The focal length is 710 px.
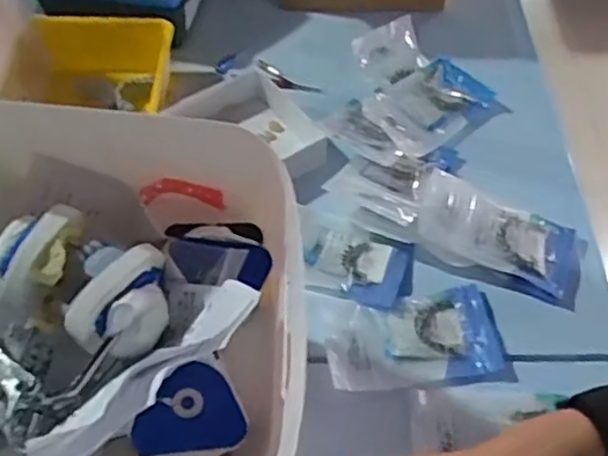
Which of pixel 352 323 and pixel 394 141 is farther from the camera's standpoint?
pixel 394 141

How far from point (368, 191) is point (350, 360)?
15.9 centimetres

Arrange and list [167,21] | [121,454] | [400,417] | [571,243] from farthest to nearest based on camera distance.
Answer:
[167,21], [571,243], [400,417], [121,454]

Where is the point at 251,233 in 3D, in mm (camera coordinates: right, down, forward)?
(-33, 3, 447)

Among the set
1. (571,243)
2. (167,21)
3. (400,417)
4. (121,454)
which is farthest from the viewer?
(167,21)

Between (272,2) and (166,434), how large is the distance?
584 millimetres

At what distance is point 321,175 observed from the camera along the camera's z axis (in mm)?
707

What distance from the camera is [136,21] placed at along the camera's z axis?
2.394 ft

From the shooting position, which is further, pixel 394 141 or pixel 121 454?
pixel 394 141

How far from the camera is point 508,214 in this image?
638mm

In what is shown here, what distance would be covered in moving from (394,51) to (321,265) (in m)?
0.27

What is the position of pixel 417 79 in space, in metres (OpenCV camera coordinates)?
(0.118, -0.155, 0.740)

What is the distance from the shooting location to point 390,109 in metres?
0.71

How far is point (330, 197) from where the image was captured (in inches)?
25.63

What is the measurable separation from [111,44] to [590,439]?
0.63 meters

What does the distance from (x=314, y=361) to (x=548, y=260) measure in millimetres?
225

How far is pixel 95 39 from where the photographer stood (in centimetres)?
75.0

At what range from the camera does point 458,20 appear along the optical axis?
0.86m

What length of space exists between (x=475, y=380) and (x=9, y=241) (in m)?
0.37

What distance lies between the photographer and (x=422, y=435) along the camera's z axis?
22.20 inches

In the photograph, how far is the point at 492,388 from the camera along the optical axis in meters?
0.56

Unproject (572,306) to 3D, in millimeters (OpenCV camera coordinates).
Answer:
(225, 66, 598)
